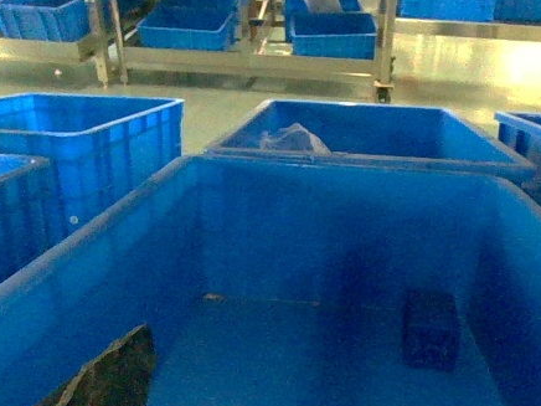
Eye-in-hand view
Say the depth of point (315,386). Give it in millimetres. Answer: 413 mm
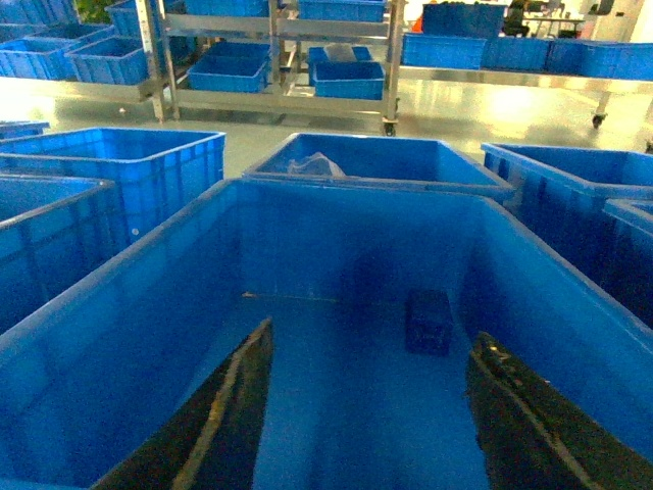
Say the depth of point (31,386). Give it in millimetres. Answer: 188 mm
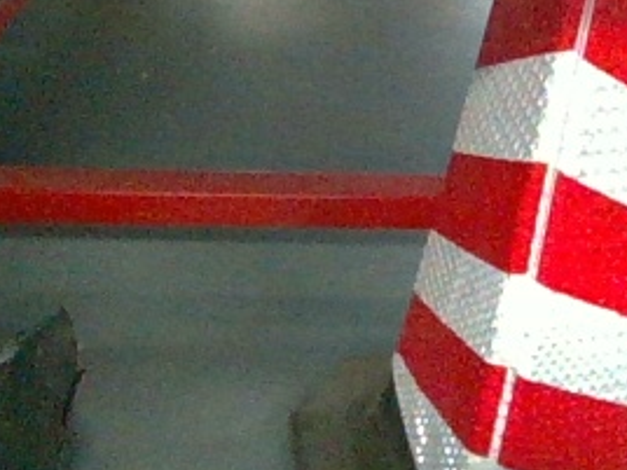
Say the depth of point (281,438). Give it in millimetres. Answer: 838 mm
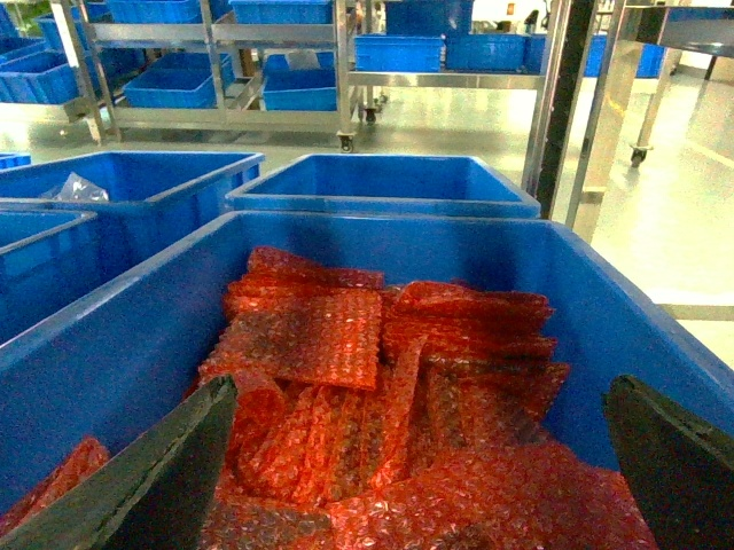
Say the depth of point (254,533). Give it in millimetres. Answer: 211 mm
